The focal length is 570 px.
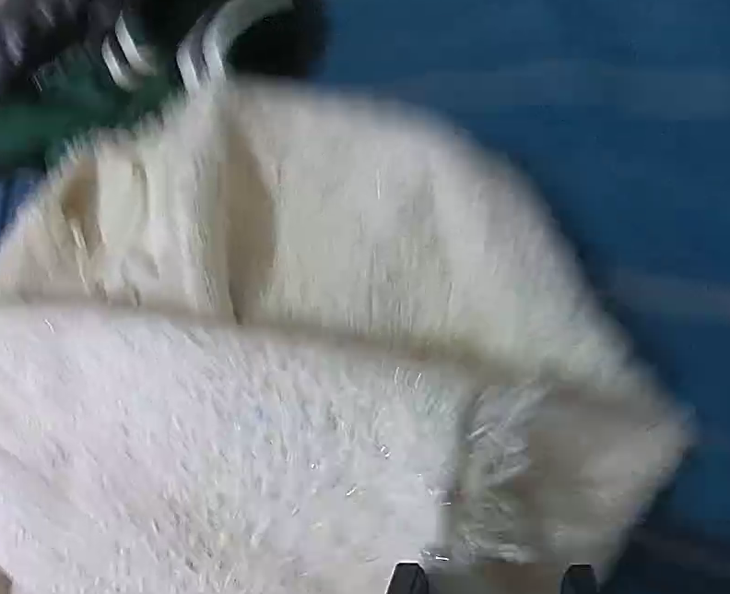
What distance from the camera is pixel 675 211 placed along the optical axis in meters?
0.131

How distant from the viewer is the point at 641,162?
5.46 inches

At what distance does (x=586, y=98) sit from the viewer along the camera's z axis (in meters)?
0.153

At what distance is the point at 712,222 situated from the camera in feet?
0.407
